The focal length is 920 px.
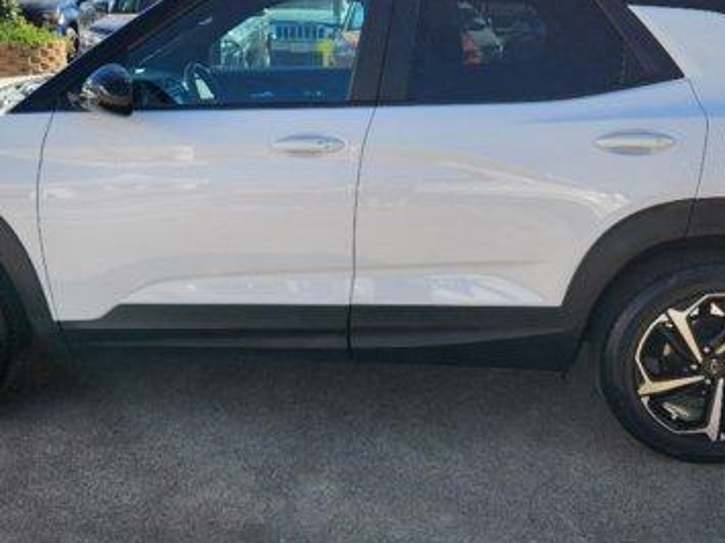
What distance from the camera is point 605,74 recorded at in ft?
10.1

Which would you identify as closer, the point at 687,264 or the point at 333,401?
the point at 687,264

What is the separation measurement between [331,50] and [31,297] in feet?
4.52

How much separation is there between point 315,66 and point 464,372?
157 cm

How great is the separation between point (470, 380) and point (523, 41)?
154 cm

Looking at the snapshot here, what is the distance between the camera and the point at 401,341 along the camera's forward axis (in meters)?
3.23

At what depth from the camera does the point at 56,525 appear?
291 centimetres

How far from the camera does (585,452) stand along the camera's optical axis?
11.4 ft

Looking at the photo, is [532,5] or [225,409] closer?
[532,5]

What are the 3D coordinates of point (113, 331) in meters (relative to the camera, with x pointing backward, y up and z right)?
(-3.28, -0.21, -0.89)

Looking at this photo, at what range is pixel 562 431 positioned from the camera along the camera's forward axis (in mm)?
3609

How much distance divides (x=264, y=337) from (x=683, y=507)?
1500 millimetres

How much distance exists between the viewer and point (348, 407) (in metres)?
3.73

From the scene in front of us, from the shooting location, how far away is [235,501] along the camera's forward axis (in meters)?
3.06

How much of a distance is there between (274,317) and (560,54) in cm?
132

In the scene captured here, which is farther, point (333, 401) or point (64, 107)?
point (333, 401)

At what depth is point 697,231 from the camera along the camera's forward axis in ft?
10.2

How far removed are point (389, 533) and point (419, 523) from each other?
117 millimetres

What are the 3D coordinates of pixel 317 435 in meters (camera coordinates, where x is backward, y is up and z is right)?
(-3.50, -0.61, -0.17)

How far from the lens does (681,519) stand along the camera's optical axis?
3046mm

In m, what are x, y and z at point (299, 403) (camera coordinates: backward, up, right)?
(-3.75, -0.53, -0.26)
